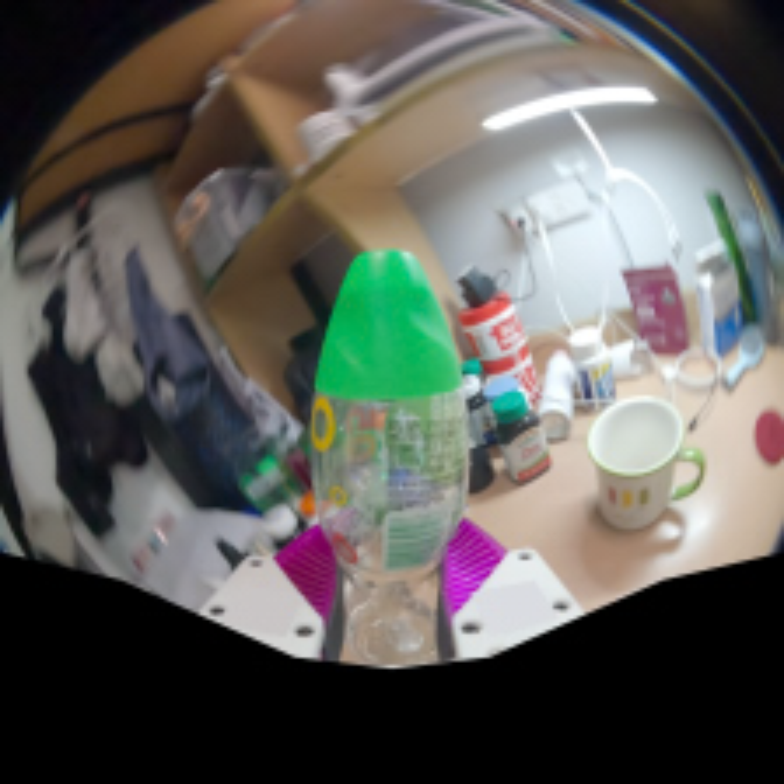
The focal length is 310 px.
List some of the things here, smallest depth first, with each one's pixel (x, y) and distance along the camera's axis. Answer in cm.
1. white mug: [635, 446]; 23.1 cm
2. dark clothing: [187, 393]; 41.0 cm
3. white power strip: [565, 201]; 44.6 cm

